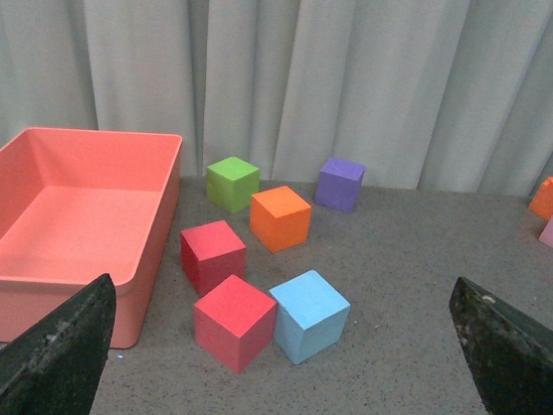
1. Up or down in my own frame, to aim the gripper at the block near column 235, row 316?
down
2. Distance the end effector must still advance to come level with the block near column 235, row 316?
20.6 centimeters
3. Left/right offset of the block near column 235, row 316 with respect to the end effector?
1.7 centimeters to the left
